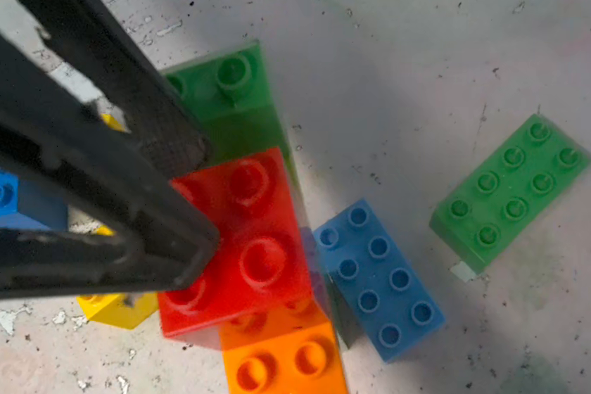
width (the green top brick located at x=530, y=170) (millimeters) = 31
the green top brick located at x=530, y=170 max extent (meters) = 0.069
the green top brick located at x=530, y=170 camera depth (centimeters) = 21.3
